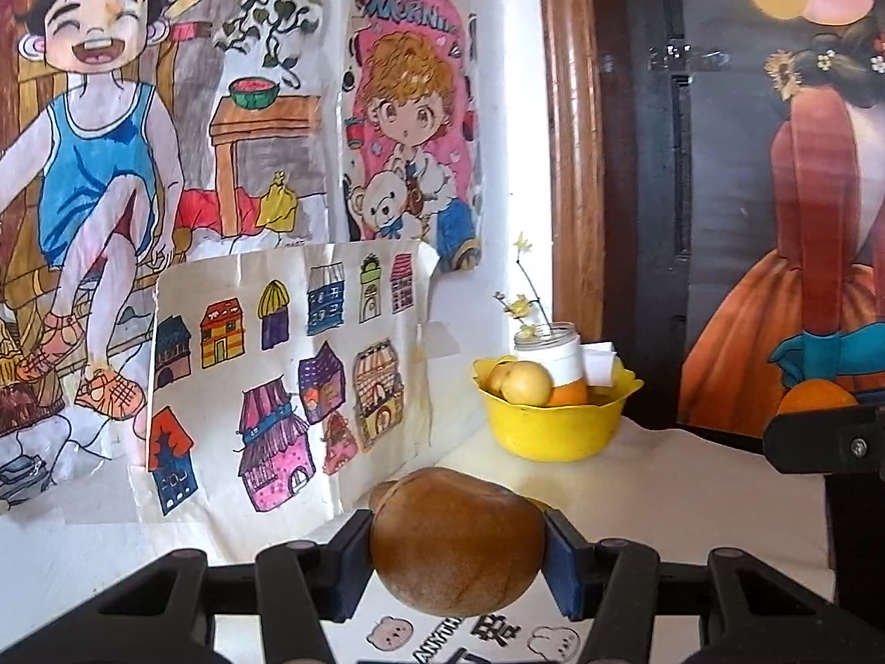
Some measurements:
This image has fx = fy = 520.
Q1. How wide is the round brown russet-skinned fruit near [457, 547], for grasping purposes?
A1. 4.5cm.

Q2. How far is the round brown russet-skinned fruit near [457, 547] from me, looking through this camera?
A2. 12.4cm.

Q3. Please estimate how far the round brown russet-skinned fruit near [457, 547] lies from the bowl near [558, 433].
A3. 49.7cm.

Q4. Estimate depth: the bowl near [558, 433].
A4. 60.6cm.

